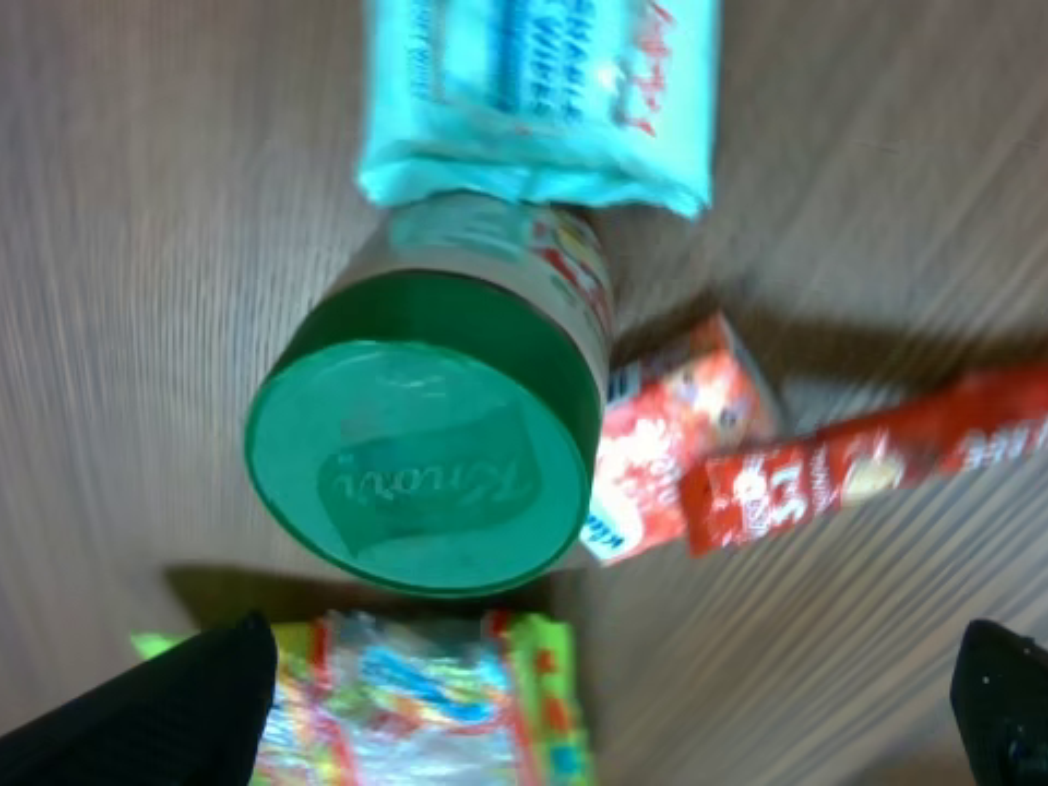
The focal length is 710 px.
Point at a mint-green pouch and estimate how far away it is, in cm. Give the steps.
Pixel: (544, 97)
Endpoints: (368, 95), (715, 109)
Size in the image = √((715 - 368)² + (109 - 95)²) = 347 px
Physical size ≈ 7.2 cm
Depth = focal length · physical size / size in the image = 710 · 7.2 / 347 = 14.7 cm
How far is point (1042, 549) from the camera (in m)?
0.253
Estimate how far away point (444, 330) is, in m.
0.120
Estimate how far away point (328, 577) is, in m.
0.285
